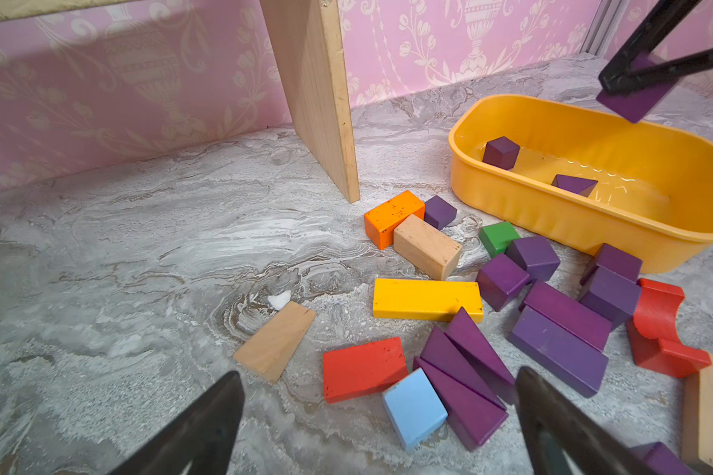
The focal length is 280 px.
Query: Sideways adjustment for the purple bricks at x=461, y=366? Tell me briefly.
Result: Roughly 5.5 centimetres to the right.
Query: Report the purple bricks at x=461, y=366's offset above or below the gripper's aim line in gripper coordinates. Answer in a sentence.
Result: It's 7.4 centimetres down in the gripper's frame.
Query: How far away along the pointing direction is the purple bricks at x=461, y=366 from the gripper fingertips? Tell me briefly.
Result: 6.2 centimetres.
